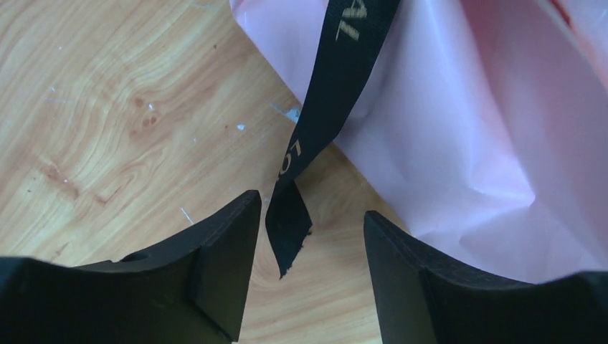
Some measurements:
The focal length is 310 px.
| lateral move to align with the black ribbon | right by 1.5 cm |
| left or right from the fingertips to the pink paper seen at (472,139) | right |
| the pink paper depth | 10.0 cm |
